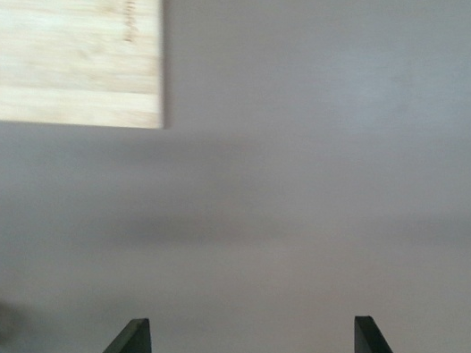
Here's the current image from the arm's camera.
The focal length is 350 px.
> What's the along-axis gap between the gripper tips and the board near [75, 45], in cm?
21.6 cm.
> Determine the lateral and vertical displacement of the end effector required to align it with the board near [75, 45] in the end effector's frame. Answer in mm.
Left: 194 mm / up: 193 mm.
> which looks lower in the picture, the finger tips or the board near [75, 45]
The finger tips.
